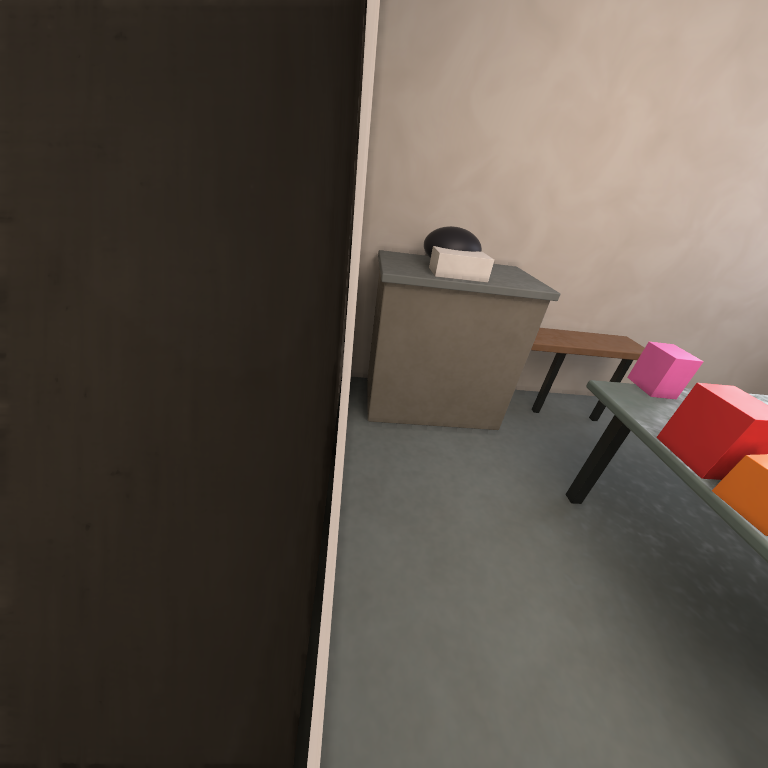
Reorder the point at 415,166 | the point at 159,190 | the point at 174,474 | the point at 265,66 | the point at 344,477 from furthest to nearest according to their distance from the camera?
the point at 415,166 > the point at 344,477 > the point at 265,66 > the point at 174,474 > the point at 159,190

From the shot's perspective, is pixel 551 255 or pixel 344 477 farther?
pixel 551 255

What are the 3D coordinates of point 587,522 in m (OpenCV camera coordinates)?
(1.178, 0.802, 1.907)

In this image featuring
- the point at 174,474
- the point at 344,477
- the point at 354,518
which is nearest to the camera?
the point at 174,474

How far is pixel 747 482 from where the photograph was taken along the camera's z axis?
103.4 centimetres

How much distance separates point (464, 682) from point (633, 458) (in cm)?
206.4

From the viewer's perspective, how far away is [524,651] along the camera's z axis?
132.8cm

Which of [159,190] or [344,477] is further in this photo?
[344,477]

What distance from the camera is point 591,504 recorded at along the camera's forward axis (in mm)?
2026

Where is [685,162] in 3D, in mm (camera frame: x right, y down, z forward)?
(1998, -1468, 2183)

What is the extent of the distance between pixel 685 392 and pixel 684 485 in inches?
37.87

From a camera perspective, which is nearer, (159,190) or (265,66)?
(159,190)

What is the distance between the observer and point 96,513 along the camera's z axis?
0.360 feet

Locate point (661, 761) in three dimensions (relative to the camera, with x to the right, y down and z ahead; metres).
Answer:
(0.933, 1.269, 1.107)

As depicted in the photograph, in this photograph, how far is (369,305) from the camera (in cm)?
260.9

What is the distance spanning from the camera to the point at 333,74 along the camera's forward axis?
654 millimetres

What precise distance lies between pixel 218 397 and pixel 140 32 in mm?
160

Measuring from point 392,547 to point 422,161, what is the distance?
230.0 centimetres

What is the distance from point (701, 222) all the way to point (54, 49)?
3490 mm

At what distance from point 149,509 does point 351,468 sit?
6.419ft

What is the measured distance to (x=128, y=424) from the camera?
0.122 meters

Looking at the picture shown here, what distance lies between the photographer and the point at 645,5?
1783 millimetres

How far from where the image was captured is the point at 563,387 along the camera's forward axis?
312.2cm
